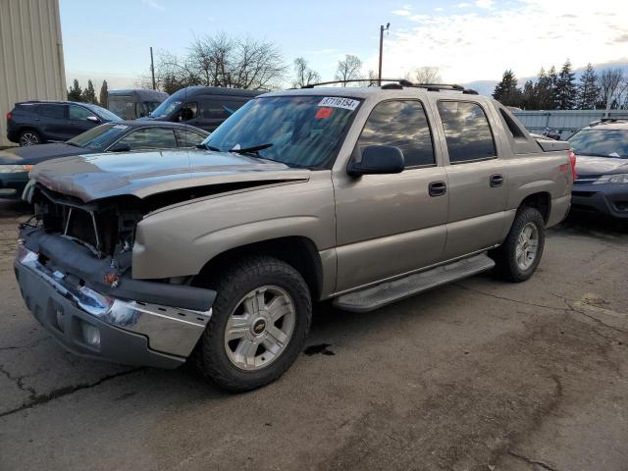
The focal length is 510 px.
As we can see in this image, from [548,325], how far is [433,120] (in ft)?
6.57

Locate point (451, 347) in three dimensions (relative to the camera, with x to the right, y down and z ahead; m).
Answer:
(1.04, 0.85, 3.90)

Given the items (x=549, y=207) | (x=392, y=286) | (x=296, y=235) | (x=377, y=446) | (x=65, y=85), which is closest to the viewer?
(x=377, y=446)

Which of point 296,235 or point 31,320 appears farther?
point 31,320

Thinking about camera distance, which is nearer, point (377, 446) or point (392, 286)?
point (377, 446)

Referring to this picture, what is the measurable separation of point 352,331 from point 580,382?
1.64m

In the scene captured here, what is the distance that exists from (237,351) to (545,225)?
407cm

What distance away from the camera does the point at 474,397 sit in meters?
3.17

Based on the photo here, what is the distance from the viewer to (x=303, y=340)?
336 centimetres

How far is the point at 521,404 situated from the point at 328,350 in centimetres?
134

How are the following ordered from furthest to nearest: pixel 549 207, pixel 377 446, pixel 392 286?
pixel 549 207 > pixel 392 286 > pixel 377 446

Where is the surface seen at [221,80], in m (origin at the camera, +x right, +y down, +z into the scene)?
(-7.37, -12.29, 40.94)

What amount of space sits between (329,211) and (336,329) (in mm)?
1249

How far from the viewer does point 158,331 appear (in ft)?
8.66

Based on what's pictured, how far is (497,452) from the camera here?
8.70ft

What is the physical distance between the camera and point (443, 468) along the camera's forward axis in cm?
252

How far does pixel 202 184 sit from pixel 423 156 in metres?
1.95

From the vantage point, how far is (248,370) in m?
3.10

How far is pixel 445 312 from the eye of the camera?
4.62 m

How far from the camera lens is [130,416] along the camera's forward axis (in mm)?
2895

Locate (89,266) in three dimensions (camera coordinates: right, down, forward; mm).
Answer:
(-1217, 168, 2795)

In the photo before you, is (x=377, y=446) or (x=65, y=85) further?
(x=65, y=85)

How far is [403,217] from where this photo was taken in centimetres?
380
